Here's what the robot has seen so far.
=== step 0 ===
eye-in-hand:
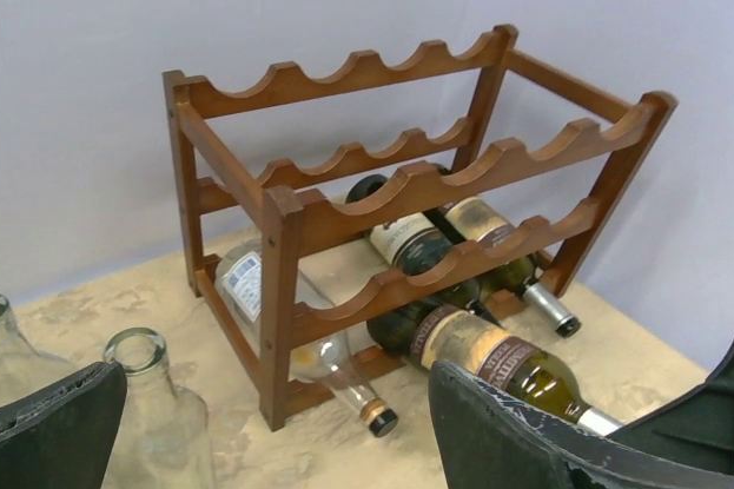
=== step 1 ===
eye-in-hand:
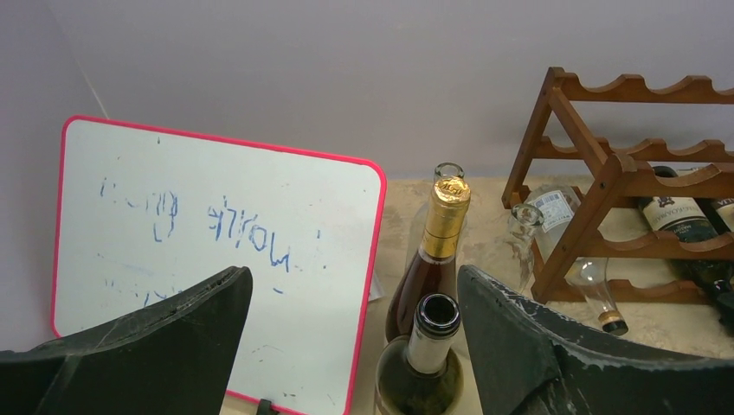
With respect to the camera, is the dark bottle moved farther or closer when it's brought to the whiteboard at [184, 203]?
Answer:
Farther
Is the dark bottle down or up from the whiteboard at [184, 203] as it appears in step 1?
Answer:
Down
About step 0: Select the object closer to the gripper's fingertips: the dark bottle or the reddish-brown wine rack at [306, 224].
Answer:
The reddish-brown wine rack
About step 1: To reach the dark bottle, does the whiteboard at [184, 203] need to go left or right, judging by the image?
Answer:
Right
